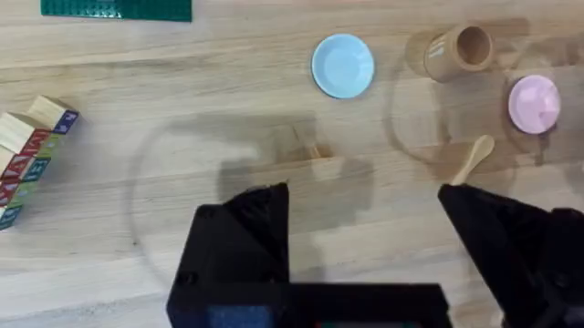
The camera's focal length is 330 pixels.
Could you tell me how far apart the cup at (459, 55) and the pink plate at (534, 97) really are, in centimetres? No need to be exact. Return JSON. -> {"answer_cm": 13}
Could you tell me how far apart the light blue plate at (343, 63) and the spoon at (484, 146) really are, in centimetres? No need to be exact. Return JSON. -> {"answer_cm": 22}
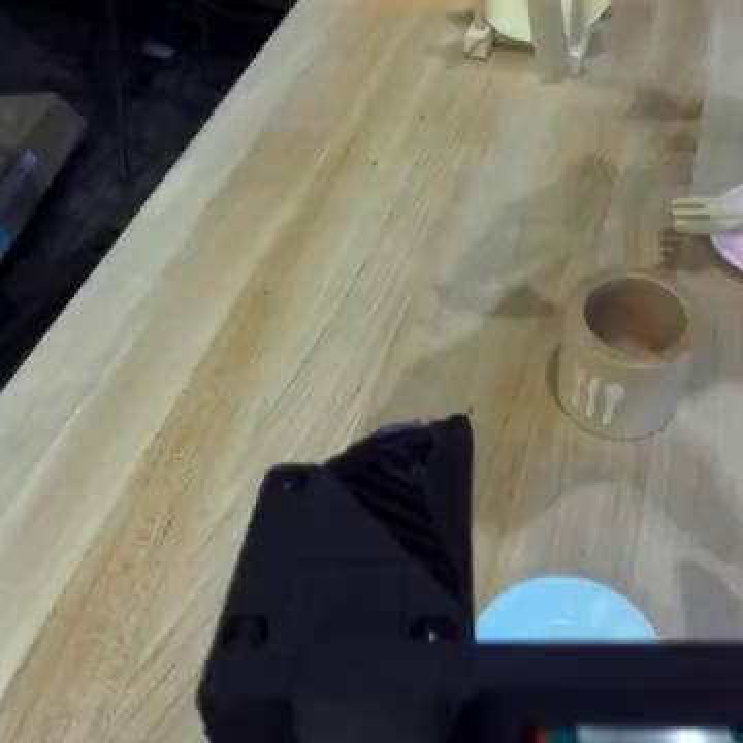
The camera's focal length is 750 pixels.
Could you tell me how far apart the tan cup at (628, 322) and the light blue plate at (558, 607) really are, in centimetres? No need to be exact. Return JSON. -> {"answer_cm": 13}
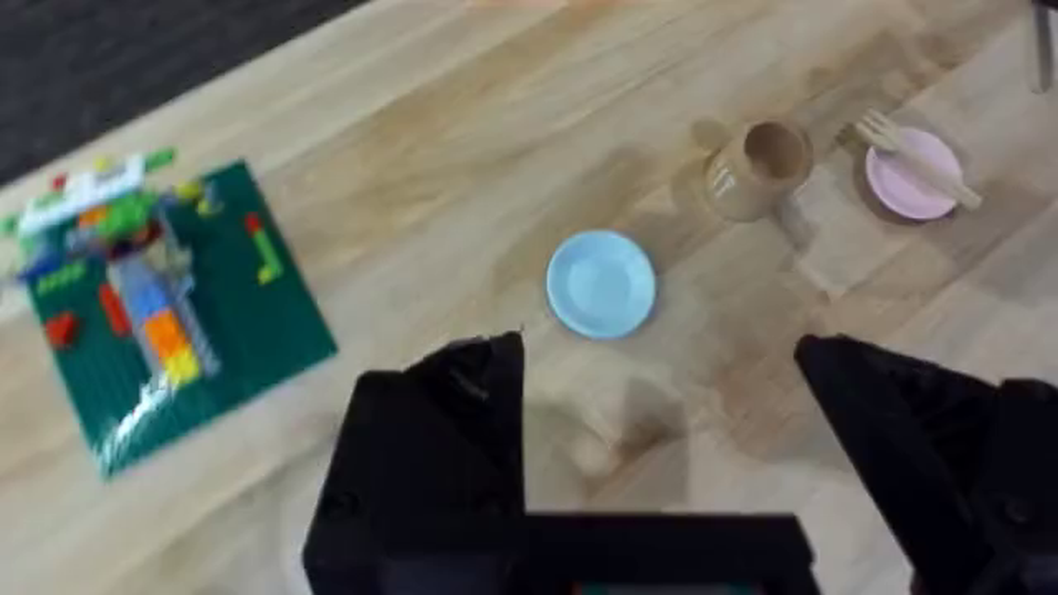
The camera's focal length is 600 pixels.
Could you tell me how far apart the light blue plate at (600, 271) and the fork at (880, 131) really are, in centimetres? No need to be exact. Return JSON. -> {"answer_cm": 26}
